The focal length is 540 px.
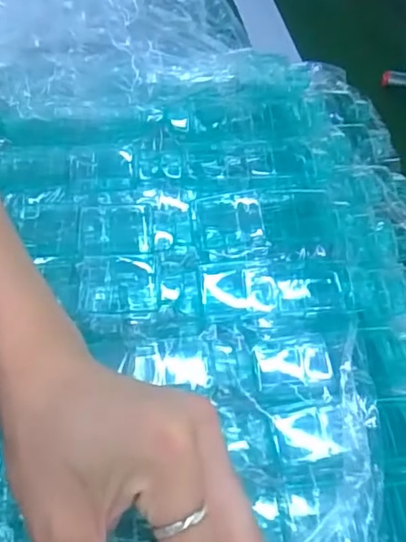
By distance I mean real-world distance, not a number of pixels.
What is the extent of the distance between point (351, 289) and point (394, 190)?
0.118 metres

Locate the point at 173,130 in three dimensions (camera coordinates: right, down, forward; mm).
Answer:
(-21, -100, 376)

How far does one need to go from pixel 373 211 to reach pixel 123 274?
0.608 feet

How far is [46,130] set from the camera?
0.365m

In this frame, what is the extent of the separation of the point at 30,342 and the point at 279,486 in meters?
0.161

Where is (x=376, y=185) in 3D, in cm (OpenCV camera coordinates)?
(12.7, -6.4, 40.0)

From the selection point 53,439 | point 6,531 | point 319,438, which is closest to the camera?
point 53,439

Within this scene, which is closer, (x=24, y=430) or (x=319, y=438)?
(x=24, y=430)

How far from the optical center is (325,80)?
44.9cm

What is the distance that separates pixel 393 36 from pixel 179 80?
539 millimetres

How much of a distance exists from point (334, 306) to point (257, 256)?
5.5 cm

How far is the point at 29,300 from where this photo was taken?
0.262 meters

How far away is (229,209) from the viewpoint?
360mm

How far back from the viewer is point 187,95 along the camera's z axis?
38.5cm

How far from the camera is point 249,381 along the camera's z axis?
0.327 meters

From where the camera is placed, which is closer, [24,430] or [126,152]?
[24,430]

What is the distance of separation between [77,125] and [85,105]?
0.017m

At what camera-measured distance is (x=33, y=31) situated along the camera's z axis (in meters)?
0.361

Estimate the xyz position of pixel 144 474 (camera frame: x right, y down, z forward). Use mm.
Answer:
(-21, 71, 200)

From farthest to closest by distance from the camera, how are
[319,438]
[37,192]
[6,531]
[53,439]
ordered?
[37,192] → [319,438] → [6,531] → [53,439]

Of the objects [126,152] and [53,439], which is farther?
[126,152]

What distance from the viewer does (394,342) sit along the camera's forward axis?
344 millimetres

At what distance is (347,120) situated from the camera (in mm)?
446
